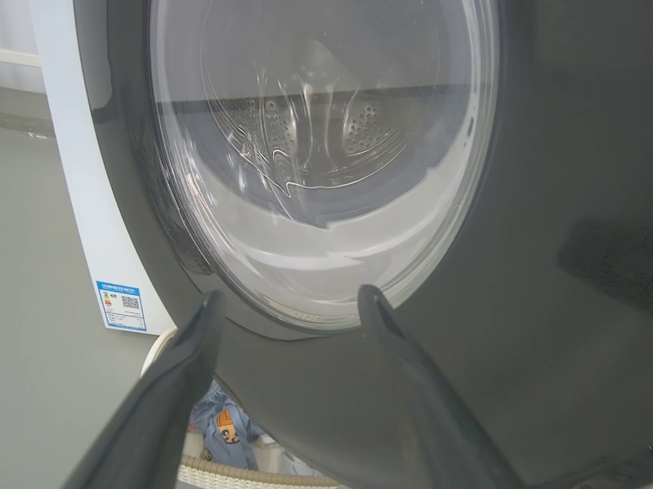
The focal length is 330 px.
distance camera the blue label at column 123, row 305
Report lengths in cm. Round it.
about 52 cm
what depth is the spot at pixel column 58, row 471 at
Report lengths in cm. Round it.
about 40 cm
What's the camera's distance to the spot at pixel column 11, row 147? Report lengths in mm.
about 977 mm
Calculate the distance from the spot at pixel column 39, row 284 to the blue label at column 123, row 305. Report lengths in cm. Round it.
about 25 cm
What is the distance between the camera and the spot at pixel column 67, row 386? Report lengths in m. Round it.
about 0.49 m
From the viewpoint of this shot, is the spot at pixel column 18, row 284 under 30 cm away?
no
